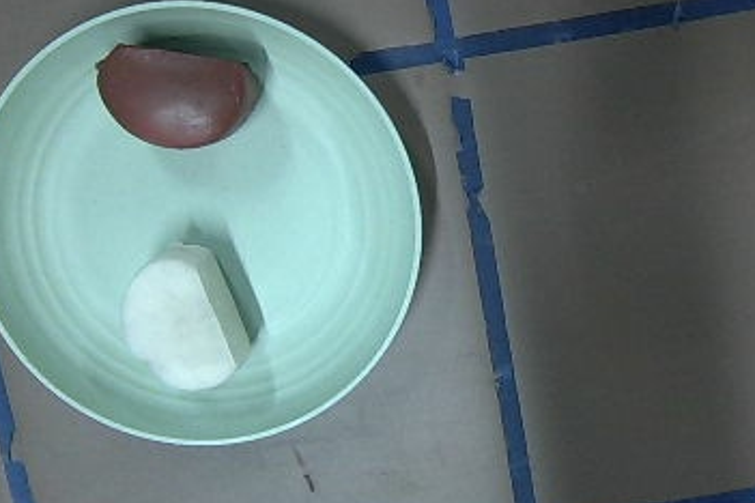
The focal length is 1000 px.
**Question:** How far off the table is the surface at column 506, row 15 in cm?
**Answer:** 0.0 cm.

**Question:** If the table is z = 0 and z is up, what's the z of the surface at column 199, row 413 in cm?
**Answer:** 1.6 cm.

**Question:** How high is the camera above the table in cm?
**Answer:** 46.2 cm.

